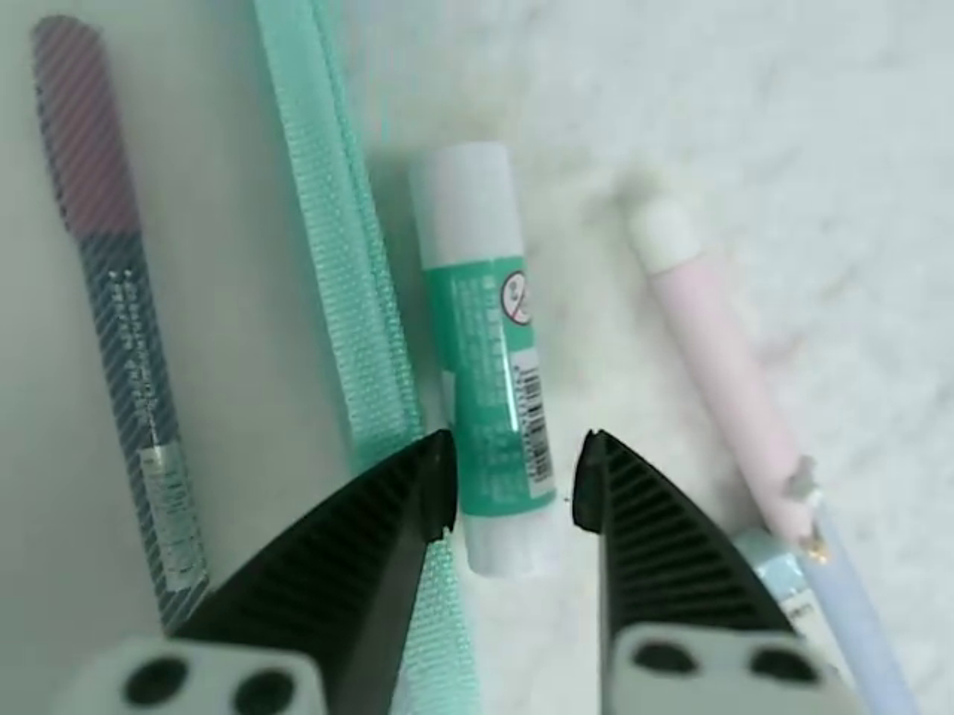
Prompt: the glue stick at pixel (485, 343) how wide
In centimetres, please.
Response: roughly 2.1 centimetres

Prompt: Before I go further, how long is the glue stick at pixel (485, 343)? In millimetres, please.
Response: roughly 90 millimetres

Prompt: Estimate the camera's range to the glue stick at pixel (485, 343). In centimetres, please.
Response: roughly 13.8 centimetres

